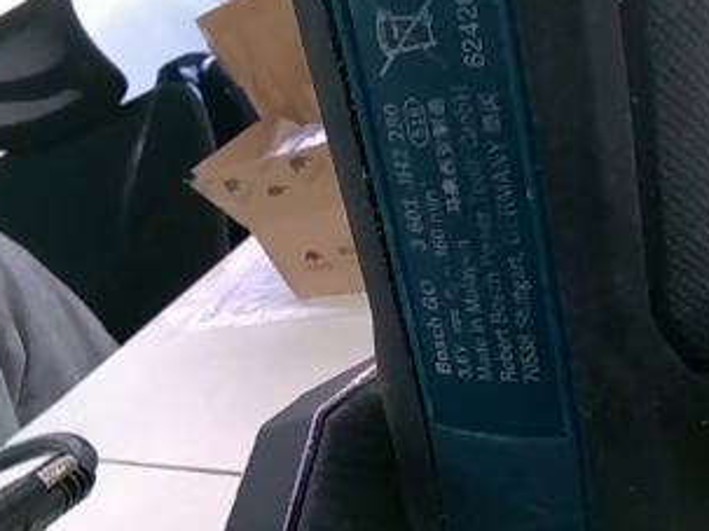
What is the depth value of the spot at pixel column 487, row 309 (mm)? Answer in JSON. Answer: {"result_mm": 66}
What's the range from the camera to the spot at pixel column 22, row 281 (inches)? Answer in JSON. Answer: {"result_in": 39.1}
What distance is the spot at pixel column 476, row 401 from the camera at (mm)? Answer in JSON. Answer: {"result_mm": 69}
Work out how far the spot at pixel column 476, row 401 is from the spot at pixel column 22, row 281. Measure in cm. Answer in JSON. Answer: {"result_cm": 98.6}
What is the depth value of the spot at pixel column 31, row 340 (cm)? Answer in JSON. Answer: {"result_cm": 98.8}
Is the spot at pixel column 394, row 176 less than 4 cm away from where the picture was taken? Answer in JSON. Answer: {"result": false}
